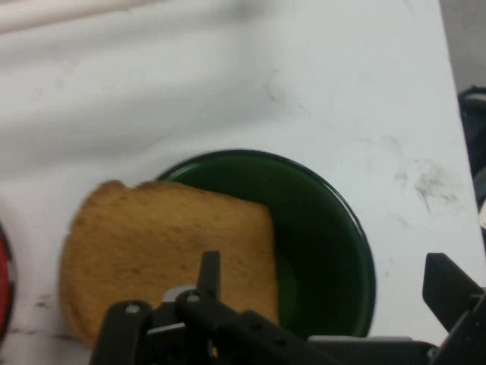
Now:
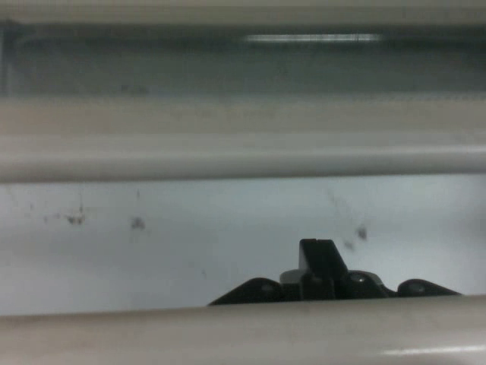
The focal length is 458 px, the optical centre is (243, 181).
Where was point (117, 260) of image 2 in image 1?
out of view
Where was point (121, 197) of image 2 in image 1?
out of view
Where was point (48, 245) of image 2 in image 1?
out of view
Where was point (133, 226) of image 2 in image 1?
out of view
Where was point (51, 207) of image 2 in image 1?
out of view
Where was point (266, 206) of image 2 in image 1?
out of view
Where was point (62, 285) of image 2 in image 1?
out of view
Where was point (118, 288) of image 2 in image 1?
out of view
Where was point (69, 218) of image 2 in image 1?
out of view
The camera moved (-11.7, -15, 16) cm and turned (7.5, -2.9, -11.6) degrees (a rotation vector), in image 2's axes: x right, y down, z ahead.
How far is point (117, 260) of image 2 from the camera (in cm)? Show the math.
Same point in image 1: out of view, so can't triangulate
Depth by eye ≈ 25.9 cm
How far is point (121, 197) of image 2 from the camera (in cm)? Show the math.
Same point in image 1: out of view, so can't triangulate
Depth by eye ≈ 27.7 cm
